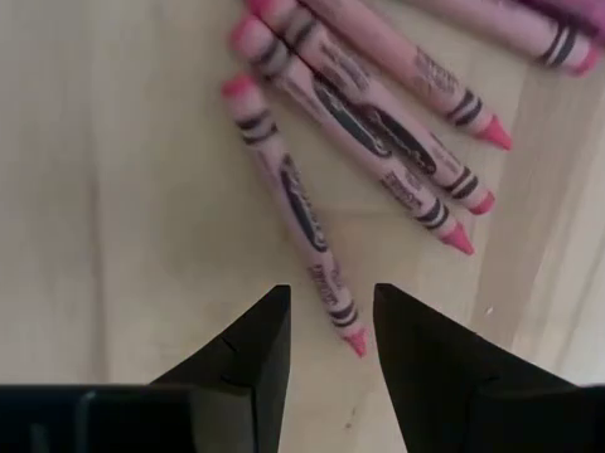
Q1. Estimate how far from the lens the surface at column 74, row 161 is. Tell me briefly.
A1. It's roughly 9.6 cm from the lens.

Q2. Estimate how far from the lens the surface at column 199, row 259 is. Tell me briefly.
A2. It's roughly 11.2 cm from the lens.

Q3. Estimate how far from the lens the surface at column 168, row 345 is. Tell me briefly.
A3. It's roughly 11.9 cm from the lens.

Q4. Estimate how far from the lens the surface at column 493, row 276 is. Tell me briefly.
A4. It's roughly 13.6 cm from the lens.

